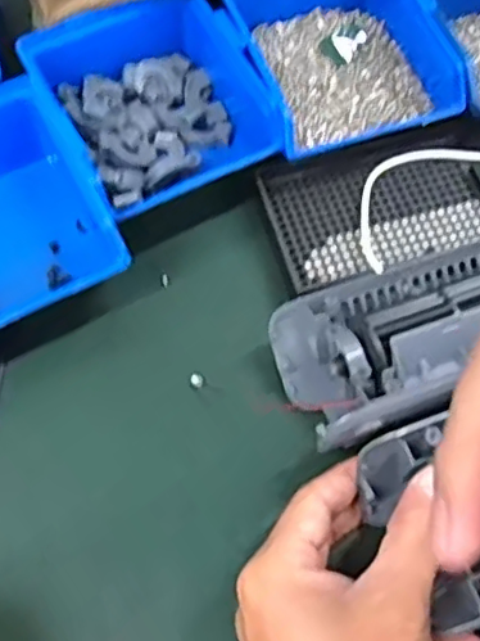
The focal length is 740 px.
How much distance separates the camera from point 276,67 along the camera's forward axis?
48.2 cm

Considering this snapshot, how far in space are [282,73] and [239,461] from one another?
25.3 centimetres

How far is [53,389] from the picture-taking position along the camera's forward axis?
1.350 feet

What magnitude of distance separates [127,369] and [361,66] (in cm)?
25.4

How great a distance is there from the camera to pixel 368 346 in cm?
35.8

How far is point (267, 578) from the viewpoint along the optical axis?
11.90 inches

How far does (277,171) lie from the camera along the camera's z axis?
1.490 ft

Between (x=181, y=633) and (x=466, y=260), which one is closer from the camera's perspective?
(x=181, y=633)

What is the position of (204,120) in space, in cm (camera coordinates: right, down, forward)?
(-2.3, -13.1, 47.6)

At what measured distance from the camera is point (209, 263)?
0.44 m

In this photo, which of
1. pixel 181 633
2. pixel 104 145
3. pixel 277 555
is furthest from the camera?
pixel 104 145

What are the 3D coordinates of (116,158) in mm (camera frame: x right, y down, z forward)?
(-75, -99, 450)

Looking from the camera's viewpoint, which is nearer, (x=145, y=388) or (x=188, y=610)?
(x=188, y=610)

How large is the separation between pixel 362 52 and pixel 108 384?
0.28 metres

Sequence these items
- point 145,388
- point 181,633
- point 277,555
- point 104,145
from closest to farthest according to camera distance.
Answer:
point 277,555
point 181,633
point 145,388
point 104,145

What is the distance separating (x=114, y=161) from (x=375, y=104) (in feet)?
0.56

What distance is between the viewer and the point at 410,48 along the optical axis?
0.48m

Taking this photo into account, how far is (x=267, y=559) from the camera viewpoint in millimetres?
308

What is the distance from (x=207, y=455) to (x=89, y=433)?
0.212 ft

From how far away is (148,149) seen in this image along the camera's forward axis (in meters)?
0.47

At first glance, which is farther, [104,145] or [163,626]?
[104,145]

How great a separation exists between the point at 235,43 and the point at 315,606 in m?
0.31

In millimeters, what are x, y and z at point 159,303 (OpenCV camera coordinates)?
(-46, -10, 431)
